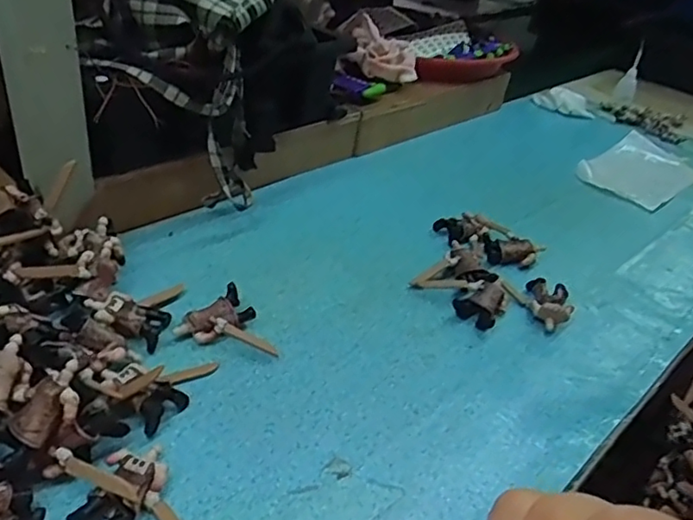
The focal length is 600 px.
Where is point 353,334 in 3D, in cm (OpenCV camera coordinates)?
(0.6, 6.2, 49.8)

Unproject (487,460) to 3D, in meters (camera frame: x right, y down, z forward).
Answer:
(0.096, 0.138, 0.415)

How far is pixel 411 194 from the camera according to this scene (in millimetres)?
718

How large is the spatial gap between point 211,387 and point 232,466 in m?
0.07

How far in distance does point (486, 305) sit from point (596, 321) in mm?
119

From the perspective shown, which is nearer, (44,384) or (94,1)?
(44,384)

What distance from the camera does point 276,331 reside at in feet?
1.59

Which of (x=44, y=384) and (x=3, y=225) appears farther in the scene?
(x=3, y=225)

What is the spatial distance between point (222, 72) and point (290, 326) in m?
0.22

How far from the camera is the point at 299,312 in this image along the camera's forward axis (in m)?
0.51

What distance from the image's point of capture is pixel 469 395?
0.46m

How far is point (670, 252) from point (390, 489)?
0.48 meters

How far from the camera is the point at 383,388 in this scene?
0.46 meters

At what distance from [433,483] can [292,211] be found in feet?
1.10

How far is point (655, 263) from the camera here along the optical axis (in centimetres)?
66.8

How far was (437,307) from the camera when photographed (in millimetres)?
543

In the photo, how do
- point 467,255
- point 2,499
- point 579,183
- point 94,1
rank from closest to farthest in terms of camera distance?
point 2,499
point 94,1
point 467,255
point 579,183

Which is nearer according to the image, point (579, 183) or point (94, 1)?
point (94, 1)

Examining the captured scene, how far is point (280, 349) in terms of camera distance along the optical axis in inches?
18.31

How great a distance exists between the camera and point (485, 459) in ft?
1.36

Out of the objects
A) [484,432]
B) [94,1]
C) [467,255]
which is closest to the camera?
[484,432]

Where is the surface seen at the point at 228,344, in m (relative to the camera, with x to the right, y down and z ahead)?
(-0.091, 0.065, 0.461)

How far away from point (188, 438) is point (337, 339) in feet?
0.48
